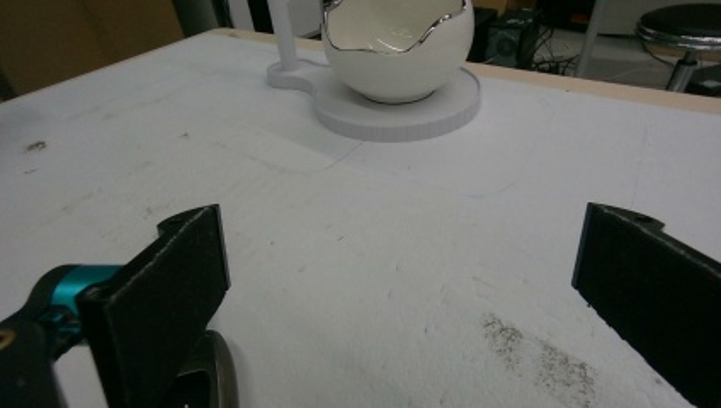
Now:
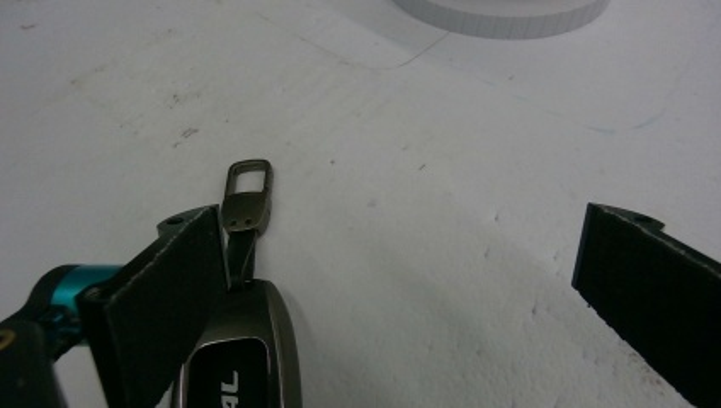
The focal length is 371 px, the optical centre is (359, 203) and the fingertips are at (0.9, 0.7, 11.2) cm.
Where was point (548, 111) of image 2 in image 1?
[436, 187]
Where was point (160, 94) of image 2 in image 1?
[136, 209]
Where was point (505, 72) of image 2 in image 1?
[405, 164]
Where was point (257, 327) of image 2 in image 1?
[203, 361]
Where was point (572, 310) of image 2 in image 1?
[454, 326]
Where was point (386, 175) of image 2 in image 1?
[313, 248]
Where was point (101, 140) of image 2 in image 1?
[85, 249]
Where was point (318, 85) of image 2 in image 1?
[262, 189]
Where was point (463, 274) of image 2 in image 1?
[371, 311]
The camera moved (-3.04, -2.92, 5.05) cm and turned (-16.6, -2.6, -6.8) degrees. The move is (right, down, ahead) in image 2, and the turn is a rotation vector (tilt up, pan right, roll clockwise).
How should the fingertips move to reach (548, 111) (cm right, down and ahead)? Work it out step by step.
Match in image 1: (436, 187)
Lens distortion: small
Corrected for the turn = (436, 187) rotated by (16.6, 2.6, 6.8) degrees = (467, 85)
Shift in x = 467 - 548 = -81 px
Pixels from centre = 467 - 359 = 108 px
Depth = (focal length * move right - pixels from centre * move ahead) / shift = (371 * (-3.04) - 108 * 5.05) / (-81) = (-1127.84 - 545.4) / (-81) = -1673.24 / (-81) = 20.7 cm
Right of the camera = (x - centre x) * depth / focal length = (548 - 359) * 20.7 / 371 = 10.5 cm
Down from the camera = (y - centre y) * depth / focal length = (111 - 203) * 20.7 / 371 = -5.1 cm
Offset = (right, down, depth) - fingertips = (10.5, -5.1, 20.7) - (0.9, 0.7, 11.2) = (9.6, -5.8, 9.5) cm
Is that point where the fingertips would close? no
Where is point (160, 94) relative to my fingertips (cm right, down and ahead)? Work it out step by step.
Match in image 1: (136, 209)
Lens distortion: small
Corrected for the turn = (136, 209) rotated by (16.6, 2.6, 6.8) degrees = (156, 74)
Shift in y = 74 - 94 = -20 px
Pixels from centre = 74 - 203 = -129 px
Depth = (focal length * move down - pixels from centre * move ahead) / shift = (371 * (-2.92) - (-129) * 5.05) / (-20) = (-1083.32 - (-651.45)) / (-20) = -431.87 / (-20) = 21.6 cm
Right of the camera ~ -11.7 cm
Down from the camera ~ -6.5 cm
Offset = (right, down, depth) - fingertips = (-11.7, -6.5, 21.6) - (0.9, 0.7, 11.2) = (-12.6, -7.2, 10.4) cm
Is that point where the fingertips would close? no
